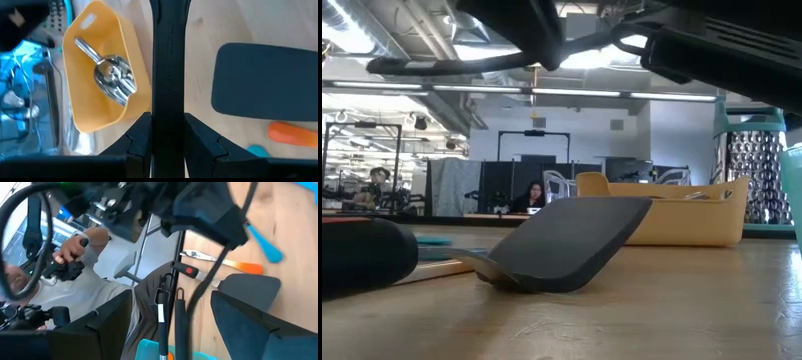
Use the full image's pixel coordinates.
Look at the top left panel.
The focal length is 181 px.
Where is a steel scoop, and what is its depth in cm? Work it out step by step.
Location: (114, 76)
Edge pixels: (94, 75), (124, 59)
Apparent size = √((124 − 94)² + (75 − 59)²) = 34 px
True size ≈ 6.4 cm
Distance = focal length × true size ÷ apparent size = 181 × 6.4 ÷ 34 = 34.1 cm
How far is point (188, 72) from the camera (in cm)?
27.0
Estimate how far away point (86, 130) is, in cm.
30.5
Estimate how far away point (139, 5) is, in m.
0.337
